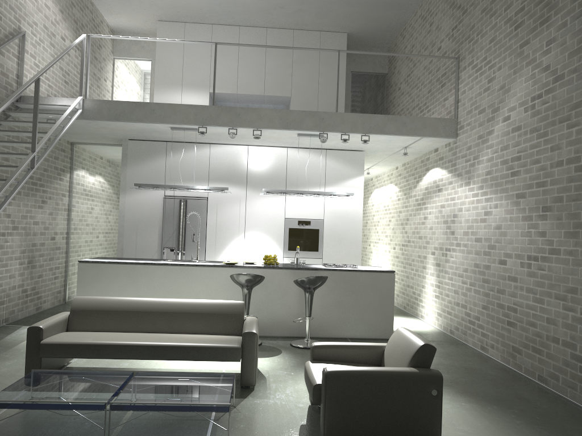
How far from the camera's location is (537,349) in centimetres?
527

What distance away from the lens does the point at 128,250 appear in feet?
28.8

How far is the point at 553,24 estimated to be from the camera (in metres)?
5.21

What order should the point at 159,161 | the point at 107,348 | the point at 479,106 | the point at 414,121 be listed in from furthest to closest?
the point at 159,161 → the point at 414,121 → the point at 479,106 → the point at 107,348

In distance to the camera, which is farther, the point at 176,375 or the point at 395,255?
the point at 395,255

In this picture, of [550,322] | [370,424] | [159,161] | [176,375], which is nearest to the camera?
[370,424]

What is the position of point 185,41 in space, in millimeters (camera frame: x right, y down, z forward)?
(-1566, -2616, 7447)

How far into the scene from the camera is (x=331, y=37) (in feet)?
37.0

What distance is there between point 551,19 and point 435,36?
147 inches

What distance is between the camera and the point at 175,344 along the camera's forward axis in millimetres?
4590

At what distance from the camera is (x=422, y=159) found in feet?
30.4

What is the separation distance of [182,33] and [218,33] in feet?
2.60

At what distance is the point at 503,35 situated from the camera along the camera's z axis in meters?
6.32

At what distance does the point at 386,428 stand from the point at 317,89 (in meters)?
8.90

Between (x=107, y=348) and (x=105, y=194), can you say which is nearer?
(x=107, y=348)

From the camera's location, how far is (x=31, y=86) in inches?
303

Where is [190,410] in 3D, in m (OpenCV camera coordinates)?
(-0.68, 1.31, 3.44)

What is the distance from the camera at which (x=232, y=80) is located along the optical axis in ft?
36.4

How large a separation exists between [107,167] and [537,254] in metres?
7.43

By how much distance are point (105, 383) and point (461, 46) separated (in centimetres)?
675

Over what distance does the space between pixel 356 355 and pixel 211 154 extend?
18.3 feet

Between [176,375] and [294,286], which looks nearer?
[176,375]

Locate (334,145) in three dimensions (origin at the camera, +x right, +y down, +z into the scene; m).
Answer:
(0.75, -1.25, 8.72)
